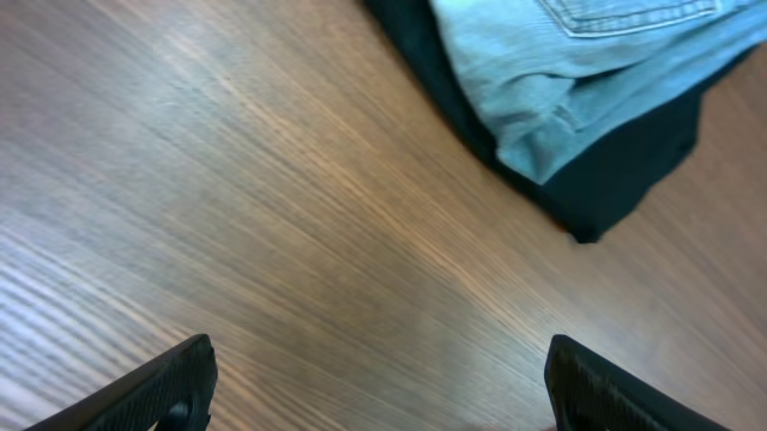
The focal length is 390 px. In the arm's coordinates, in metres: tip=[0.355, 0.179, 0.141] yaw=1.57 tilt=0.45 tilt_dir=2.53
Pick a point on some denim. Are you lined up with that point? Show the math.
Denim: pixel (568, 65)
Where the gripper would land: (315, 248)
Gap right in the picture ~ 0.129 m
Gap up in the picture ~ 0.106 m
Picture right, in the arm's axes = (cos(yaw), sin(yaw)) = (cos(1.57), sin(1.57)) = (0.001, 1.000)
Picture up, in the arm's axes = (-sin(yaw), cos(yaw)) = (-1.000, 0.001)
Move = gap right * picture right + gap up * picture up = 0.129 * (0.001, 1.000) + 0.106 * (-1.000, 0.001) = (-0.106, 0.129) m
Goal = tip + move = (0.355, 0.179) + (-0.106, 0.129) = (0.249, 0.308) m
Distance to move = sqrt((-0.106)**2 + 0.129**2) = 0.167 m
Lined up (within 0.02 m)? 0.167 >= 0.02, so no
